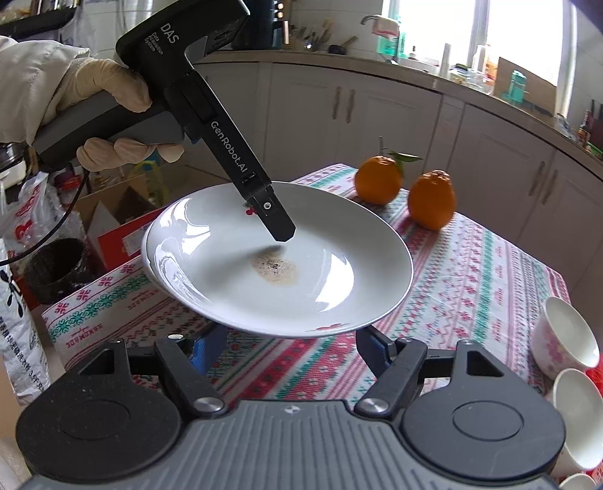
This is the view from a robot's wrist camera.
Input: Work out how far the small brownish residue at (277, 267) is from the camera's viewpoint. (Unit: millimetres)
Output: about 182mm
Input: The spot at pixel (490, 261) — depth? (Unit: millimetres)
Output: about 370mm
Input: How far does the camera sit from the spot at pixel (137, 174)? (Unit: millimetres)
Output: about 1109mm
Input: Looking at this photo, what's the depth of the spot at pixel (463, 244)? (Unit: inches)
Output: about 15.5in
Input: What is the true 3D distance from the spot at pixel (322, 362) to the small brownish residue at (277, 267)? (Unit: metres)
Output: about 0.090m
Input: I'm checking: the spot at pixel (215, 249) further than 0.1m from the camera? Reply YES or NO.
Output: YES
